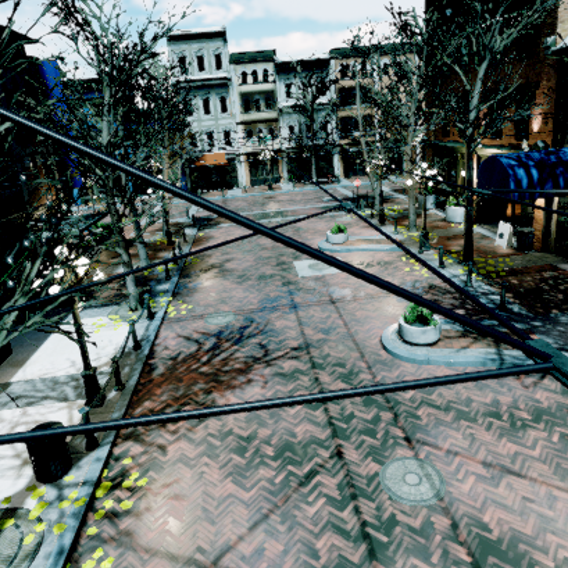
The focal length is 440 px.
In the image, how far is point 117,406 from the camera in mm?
10163

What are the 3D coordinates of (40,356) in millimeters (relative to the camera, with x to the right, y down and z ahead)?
(-6885, 1988, 12793)

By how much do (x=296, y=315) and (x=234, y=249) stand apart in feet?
29.7

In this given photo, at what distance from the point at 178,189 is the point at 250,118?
42.4 m

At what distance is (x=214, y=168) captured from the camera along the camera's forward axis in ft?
142

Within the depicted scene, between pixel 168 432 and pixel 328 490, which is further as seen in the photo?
pixel 168 432

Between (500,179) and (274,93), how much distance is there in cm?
3164

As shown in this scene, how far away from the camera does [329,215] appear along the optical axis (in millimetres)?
27778

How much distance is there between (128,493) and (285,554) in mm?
3002

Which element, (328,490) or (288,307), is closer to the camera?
(328,490)

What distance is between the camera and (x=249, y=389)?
10599 mm

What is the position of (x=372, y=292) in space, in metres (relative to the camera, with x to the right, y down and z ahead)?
(3.07, 0.22, 15.45)

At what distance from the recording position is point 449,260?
57.0 feet

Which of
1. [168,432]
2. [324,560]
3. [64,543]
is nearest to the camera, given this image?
[324,560]

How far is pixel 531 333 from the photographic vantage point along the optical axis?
11.6m

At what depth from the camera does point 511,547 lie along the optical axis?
255 inches

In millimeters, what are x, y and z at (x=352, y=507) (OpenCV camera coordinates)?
(1068, 3463, 7314)

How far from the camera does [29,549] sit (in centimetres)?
693

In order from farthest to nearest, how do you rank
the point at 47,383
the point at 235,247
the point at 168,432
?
1. the point at 235,247
2. the point at 47,383
3. the point at 168,432

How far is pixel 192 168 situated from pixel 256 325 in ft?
103

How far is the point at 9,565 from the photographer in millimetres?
6702

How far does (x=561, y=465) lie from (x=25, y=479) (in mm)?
9291
